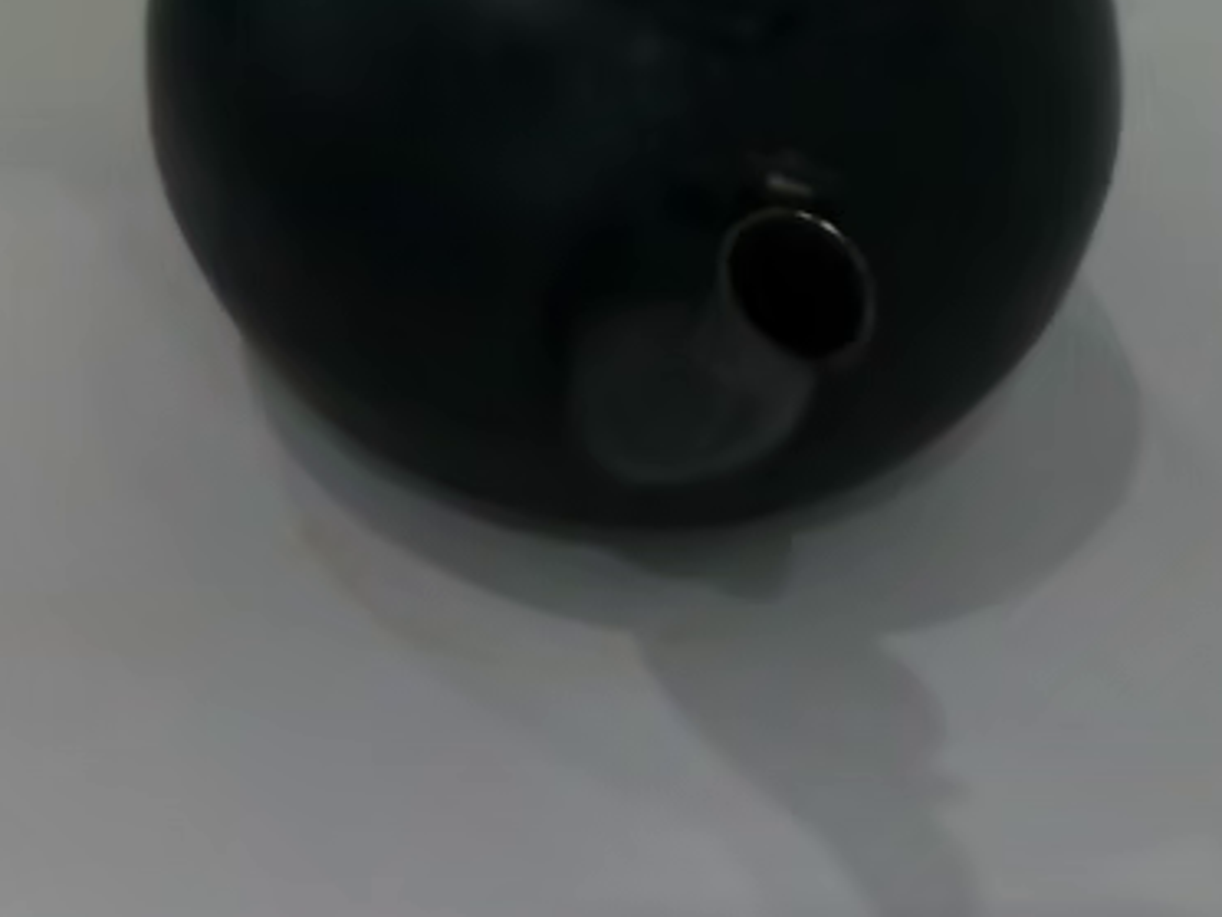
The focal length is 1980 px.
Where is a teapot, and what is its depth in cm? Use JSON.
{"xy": [484, 165], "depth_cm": 22.6}
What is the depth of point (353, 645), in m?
0.264
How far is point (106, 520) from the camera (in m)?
0.275
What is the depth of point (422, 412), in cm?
24.8
